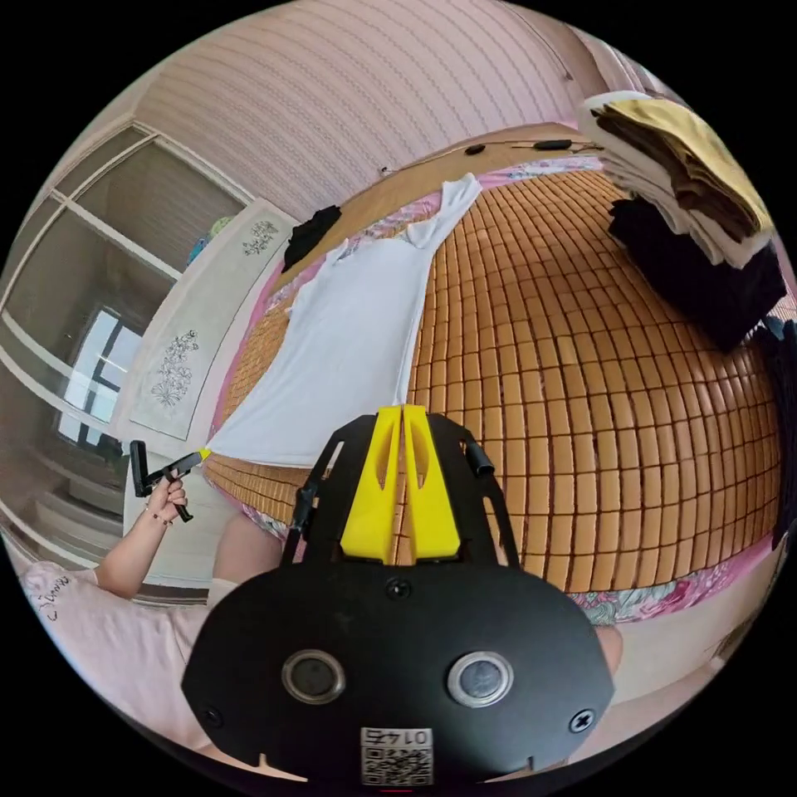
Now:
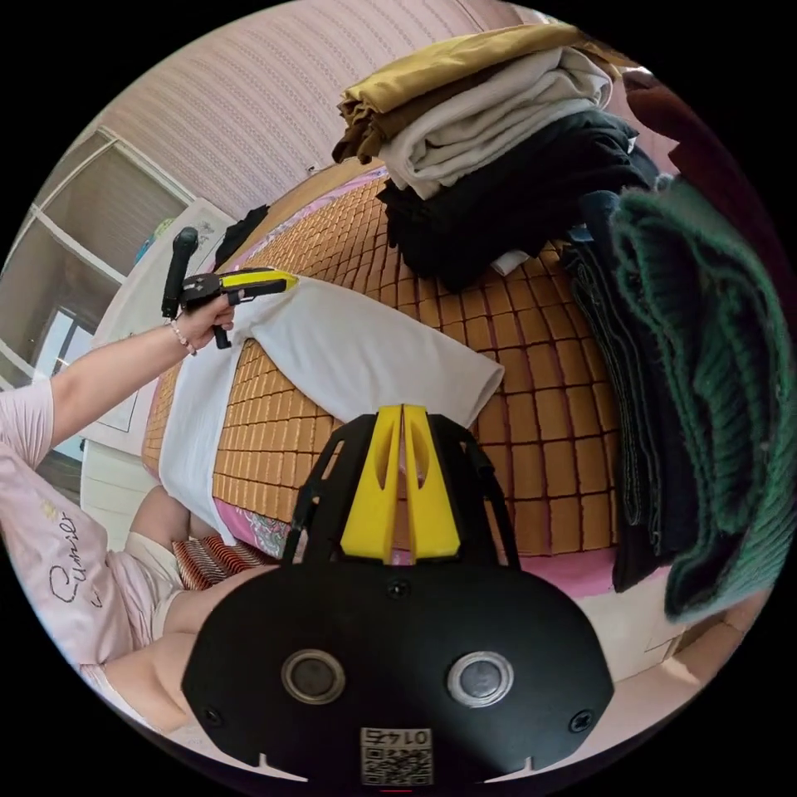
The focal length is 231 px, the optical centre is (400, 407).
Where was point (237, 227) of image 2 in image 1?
[306, 227]
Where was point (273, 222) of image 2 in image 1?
[364, 217]
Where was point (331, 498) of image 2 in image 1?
on the gripper
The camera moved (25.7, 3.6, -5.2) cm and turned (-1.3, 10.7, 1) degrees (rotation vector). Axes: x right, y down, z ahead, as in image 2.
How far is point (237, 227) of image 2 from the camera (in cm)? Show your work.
Match in image 1: (306, 227)
Lens distortion: too large to triangulate
Depth ~ 92.3 cm
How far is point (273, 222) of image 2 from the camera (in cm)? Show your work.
Match in image 1: (364, 217)
Lens distortion: too large to triangulate
Depth ~ 70.5 cm
